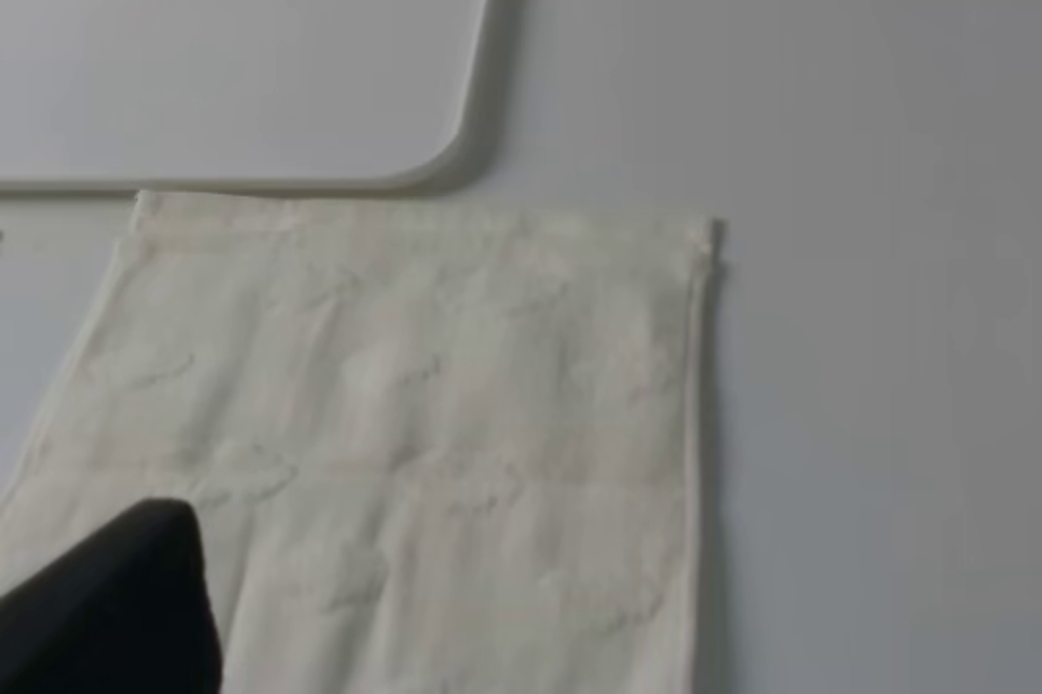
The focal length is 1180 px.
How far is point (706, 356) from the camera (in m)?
0.444
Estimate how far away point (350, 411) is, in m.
0.435
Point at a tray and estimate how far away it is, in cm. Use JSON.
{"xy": [292, 24], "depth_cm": 58.6}
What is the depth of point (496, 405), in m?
0.433
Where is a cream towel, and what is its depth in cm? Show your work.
Position in the image: (387, 422)
Endpoints: (29, 434), (699, 462)
Span in pixels = √((699 − 29)² + (462 − 434)²) = 671 px
Actual span ≈ 24.3 cm
Distance = focal length × actual span / span in pixels = 1180 × 24.3 / 671 = 42.7 cm
